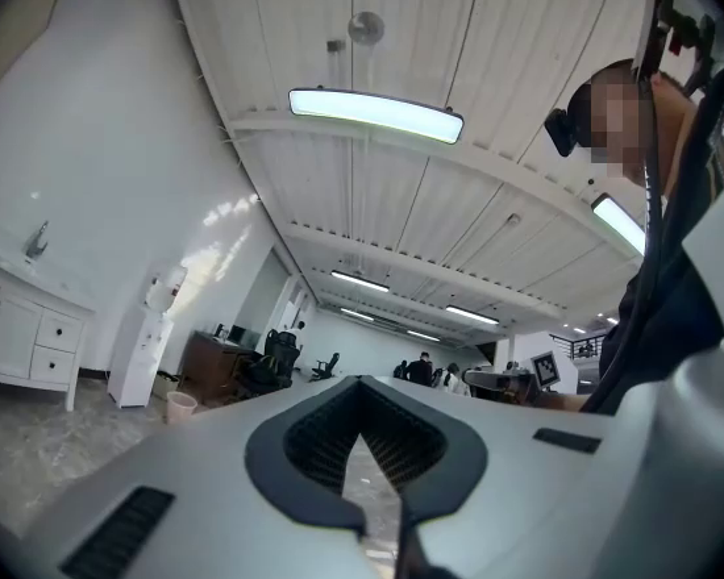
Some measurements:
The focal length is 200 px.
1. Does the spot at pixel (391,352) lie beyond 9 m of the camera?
No
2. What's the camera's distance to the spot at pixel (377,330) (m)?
About 5.06 m
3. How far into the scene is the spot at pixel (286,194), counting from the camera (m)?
About 2.62 m
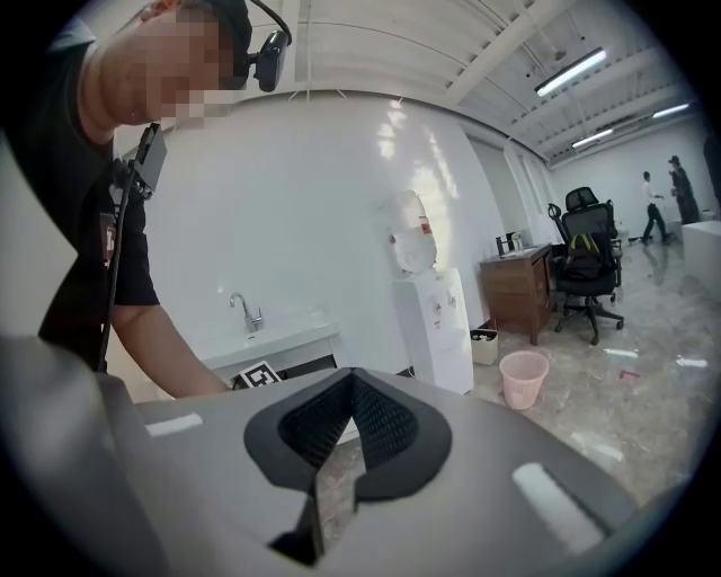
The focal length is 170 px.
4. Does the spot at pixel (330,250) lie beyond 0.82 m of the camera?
Yes
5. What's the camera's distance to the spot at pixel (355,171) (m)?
About 1.22 m
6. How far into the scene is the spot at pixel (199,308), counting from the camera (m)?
About 0.93 m
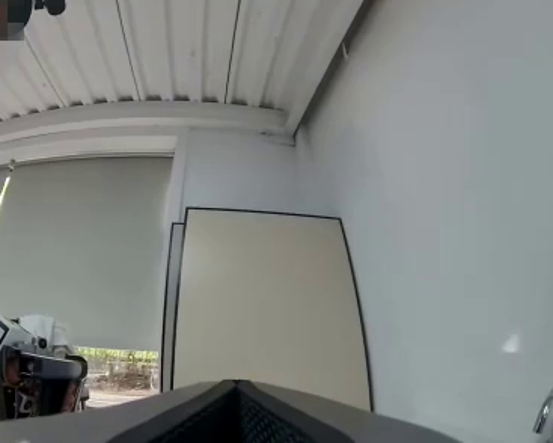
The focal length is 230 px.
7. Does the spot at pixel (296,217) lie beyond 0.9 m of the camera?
Yes
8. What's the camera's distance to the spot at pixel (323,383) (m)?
About 0.85 m
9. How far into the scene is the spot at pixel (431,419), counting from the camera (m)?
About 0.57 m
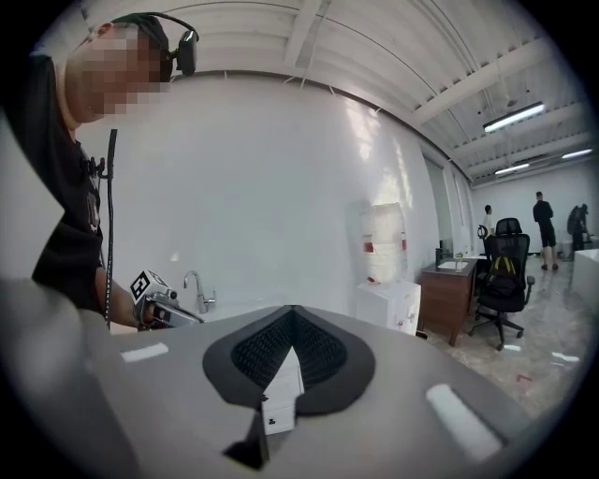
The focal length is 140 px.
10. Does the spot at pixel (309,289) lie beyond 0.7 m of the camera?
Yes
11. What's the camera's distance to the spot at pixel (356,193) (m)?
About 1.11 m
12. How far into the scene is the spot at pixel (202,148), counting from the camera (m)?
About 0.79 m
